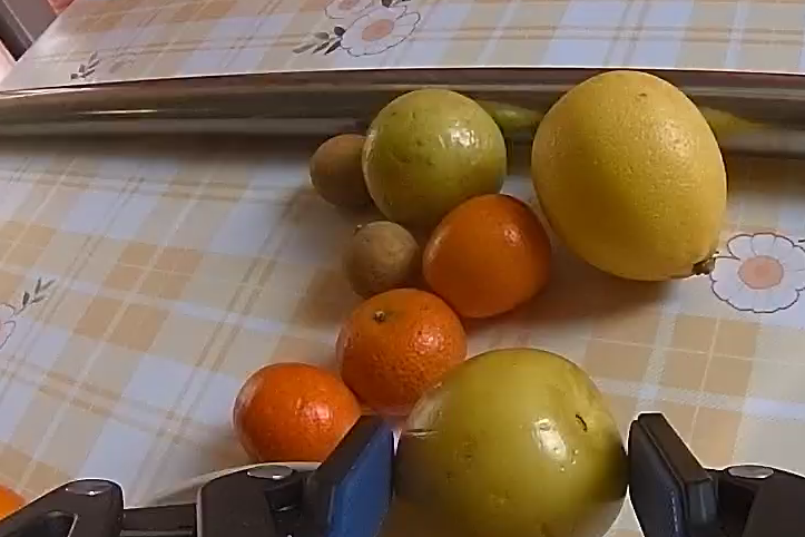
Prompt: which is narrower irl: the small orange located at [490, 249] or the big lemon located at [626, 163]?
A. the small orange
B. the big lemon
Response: A.

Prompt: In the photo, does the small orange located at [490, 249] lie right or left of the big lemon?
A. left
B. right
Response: A.

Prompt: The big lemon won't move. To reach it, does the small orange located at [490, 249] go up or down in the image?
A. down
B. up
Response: B.

